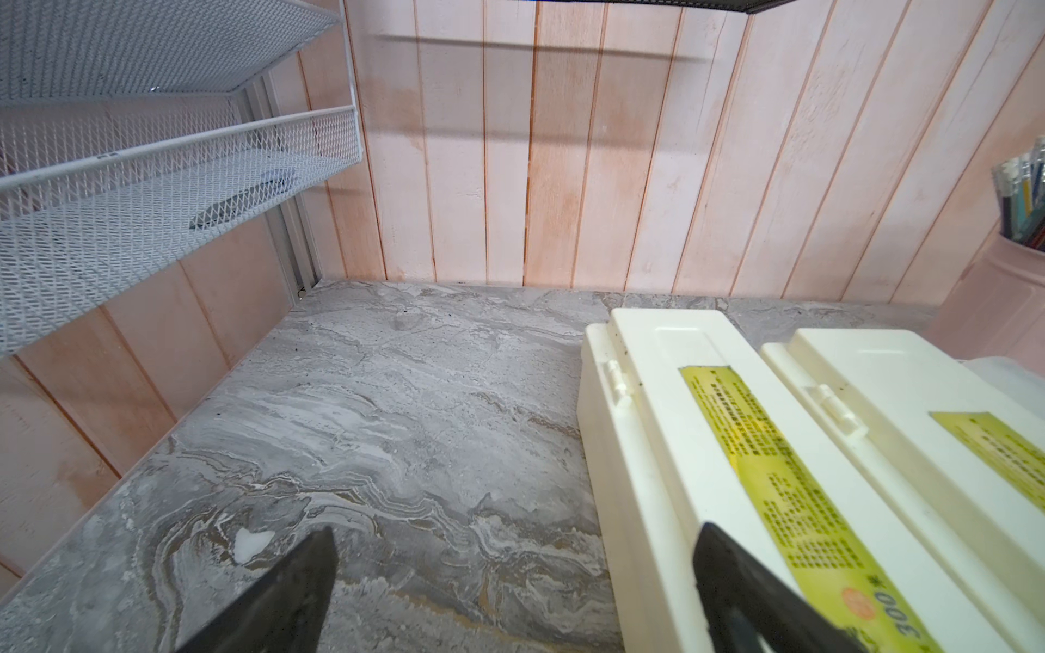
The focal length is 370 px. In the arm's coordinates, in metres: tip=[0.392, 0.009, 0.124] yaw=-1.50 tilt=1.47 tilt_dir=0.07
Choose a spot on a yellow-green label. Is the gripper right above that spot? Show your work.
Yellow-green label: at (843, 581)
Spot straight below the gripper: below the image
Offset right in the image ~ 0.104 m
Offset up in the image ~ 0.004 m
Image right, in the arm's axes = (cos(yaw), sin(yaw)) = (cos(-1.50), sin(-1.50)) = (0.071, -0.997)
Image up, in the arm's axes = (-sin(yaw), cos(yaw)) = (0.997, 0.071)
Move = offset right * image right + offset up * image up = 0.104 * (0.071, -0.997) + 0.004 * (0.997, 0.071) = (0.011, -0.103) m
Target = tip + move = (0.392, 0.009) + (0.011, -0.103) = (0.403, -0.094) m
Length of the move = sqrt(0.011**2 + (-0.103)**2) = 0.104 m
Lined up (within 0.02 m)? 0.104 >= 0.02, so no
